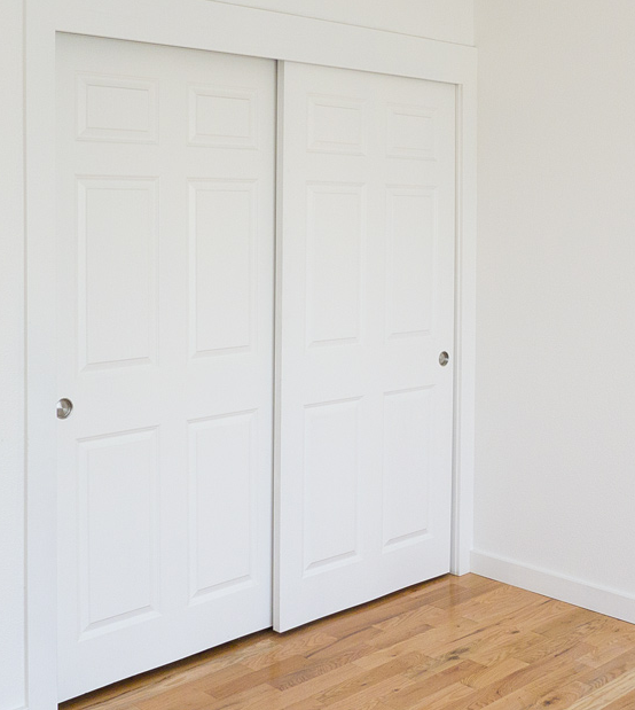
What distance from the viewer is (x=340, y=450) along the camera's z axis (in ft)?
11.0

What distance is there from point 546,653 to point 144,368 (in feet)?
5.20

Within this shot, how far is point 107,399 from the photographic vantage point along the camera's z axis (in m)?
2.73

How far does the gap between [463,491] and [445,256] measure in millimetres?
942

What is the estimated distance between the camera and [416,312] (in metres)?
3.55

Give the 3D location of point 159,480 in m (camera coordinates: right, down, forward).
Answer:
(-0.48, 0.38, 2.86)

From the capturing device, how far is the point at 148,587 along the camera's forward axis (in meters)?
2.87

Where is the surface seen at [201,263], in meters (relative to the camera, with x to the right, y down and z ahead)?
(-0.36, -0.29, 2.92)

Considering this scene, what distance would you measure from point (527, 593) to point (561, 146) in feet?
5.49

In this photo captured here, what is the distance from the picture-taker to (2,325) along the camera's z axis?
242 centimetres

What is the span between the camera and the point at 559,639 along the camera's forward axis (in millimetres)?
3151

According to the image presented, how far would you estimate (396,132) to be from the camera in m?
3.41

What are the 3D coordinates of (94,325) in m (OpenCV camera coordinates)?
(-0.64, -0.09, 2.68)

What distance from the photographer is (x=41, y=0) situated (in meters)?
2.41

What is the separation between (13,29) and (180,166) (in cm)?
63

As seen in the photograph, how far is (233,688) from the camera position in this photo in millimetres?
2805

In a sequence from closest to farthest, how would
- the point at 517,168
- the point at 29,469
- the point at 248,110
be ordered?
1. the point at 29,469
2. the point at 248,110
3. the point at 517,168

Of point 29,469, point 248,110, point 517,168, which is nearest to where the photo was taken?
point 29,469

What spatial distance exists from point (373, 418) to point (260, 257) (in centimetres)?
76

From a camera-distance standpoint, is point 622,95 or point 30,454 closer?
point 30,454

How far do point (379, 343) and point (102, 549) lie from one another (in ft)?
4.11

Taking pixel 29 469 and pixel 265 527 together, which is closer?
pixel 29 469

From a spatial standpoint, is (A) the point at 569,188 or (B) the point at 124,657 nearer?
(B) the point at 124,657
